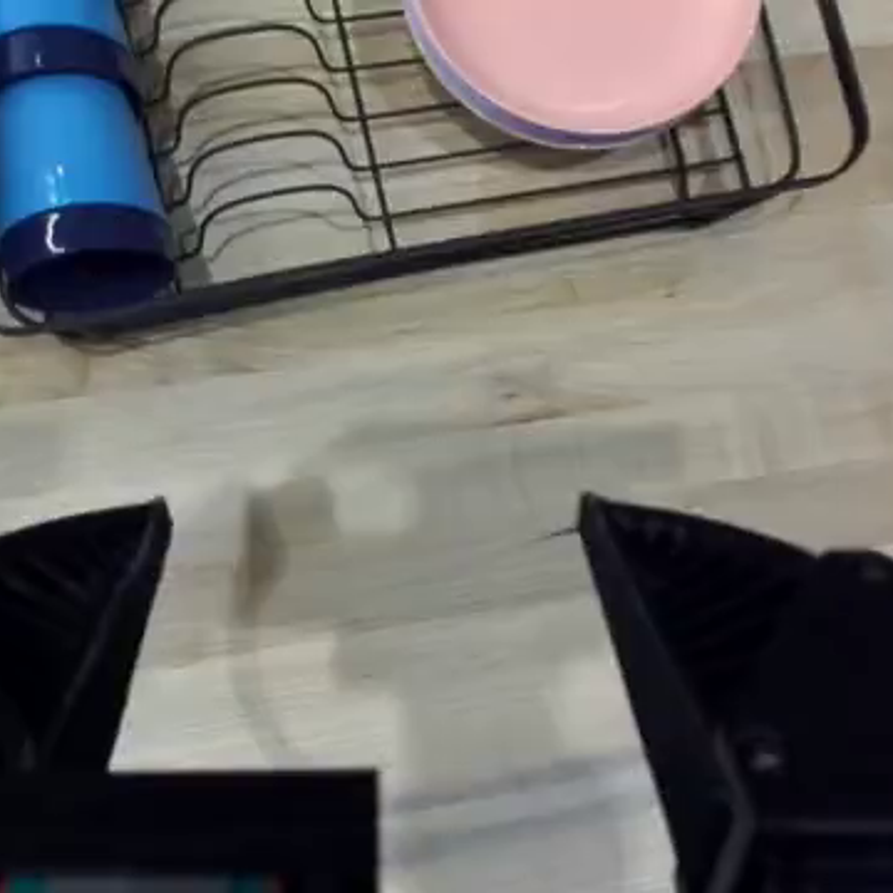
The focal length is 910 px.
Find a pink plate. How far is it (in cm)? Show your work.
Position in the image: (591, 65)
Endpoints: (437, 68), (735, 68)
Apparent size = 735 - 437 = 298 px
Real size: about 14.1 cm
Distance from the camera = focal length * real size / apparent size = 910 * 14.1 / 298 = 43.1 cm
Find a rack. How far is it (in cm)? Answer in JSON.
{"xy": [338, 182], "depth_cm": 47.3}
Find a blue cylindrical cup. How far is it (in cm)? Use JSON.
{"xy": [73, 189], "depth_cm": 36.9}
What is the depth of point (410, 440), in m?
0.461
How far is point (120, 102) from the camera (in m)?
0.399
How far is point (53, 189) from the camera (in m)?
0.368
